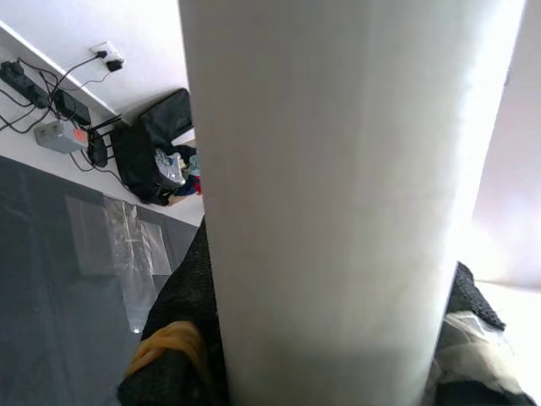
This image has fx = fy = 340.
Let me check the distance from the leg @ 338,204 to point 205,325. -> Roughly 3.6 centimetres.
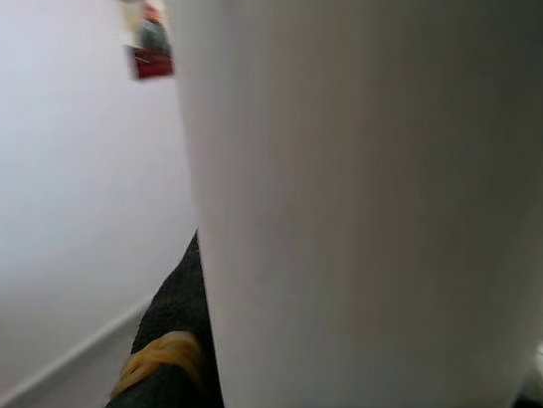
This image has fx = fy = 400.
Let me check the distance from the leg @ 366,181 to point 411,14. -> Roughly 1.8 centimetres.
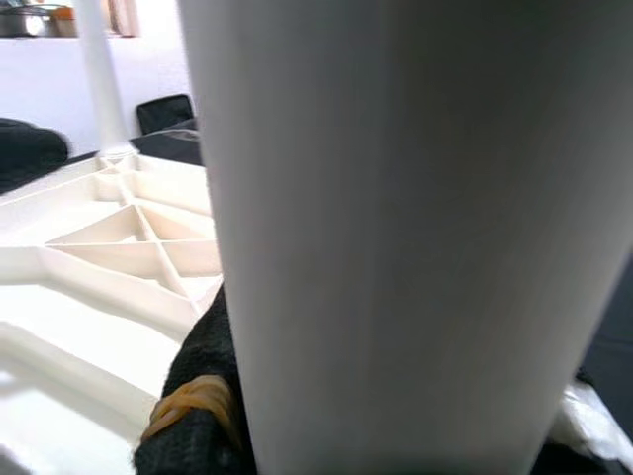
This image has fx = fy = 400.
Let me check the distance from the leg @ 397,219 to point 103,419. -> Roughly 21.0 centimetres.
